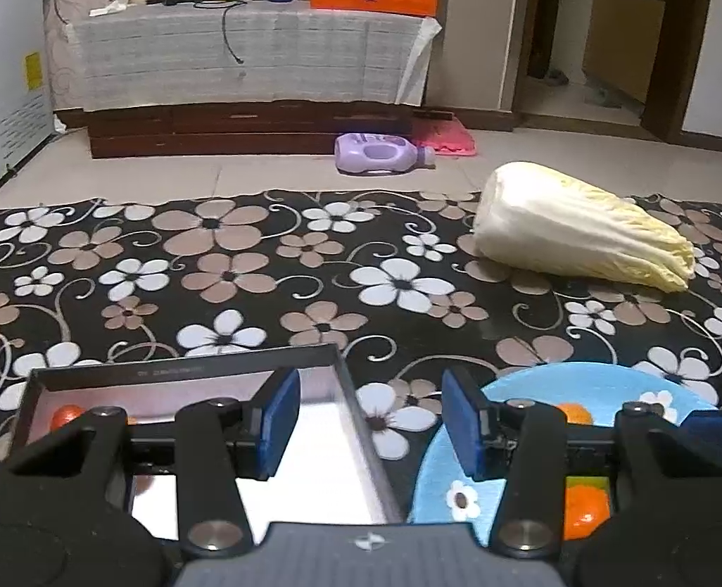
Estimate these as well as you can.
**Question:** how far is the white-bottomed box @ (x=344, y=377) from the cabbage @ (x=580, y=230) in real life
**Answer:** 234 mm

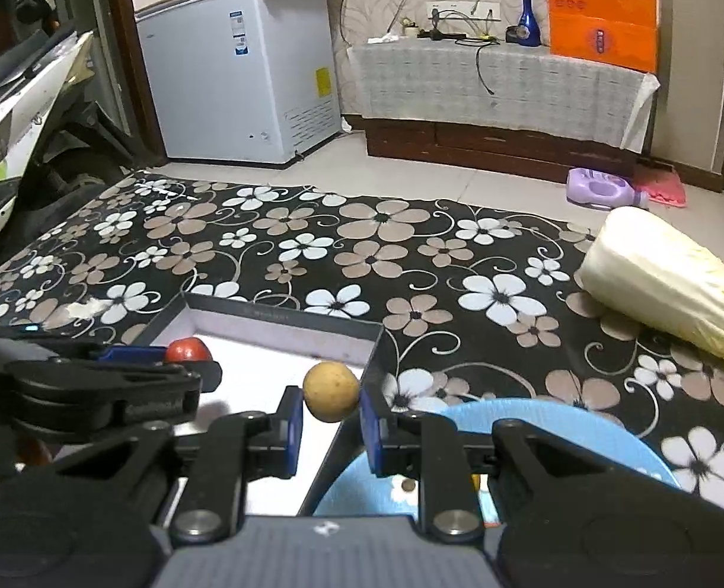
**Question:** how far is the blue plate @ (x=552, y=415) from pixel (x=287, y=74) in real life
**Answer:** 1874 mm

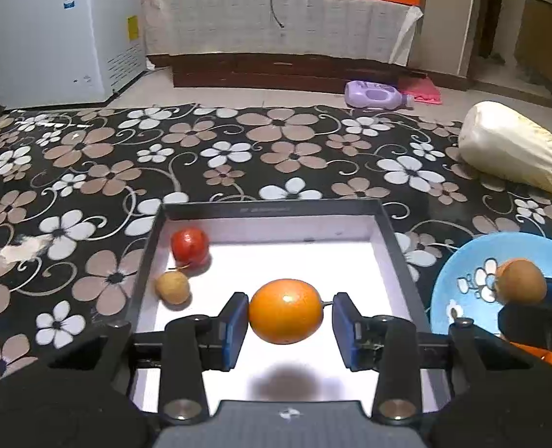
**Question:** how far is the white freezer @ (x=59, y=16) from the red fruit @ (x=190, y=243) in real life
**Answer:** 1747 mm

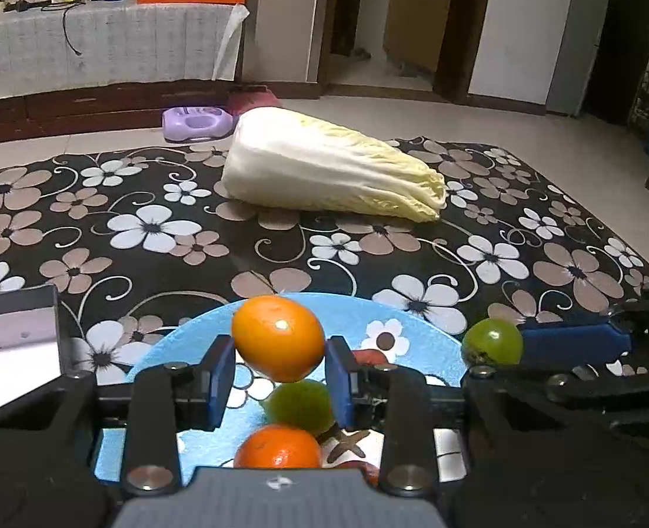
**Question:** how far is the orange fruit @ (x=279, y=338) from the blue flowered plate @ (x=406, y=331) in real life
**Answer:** 123 mm

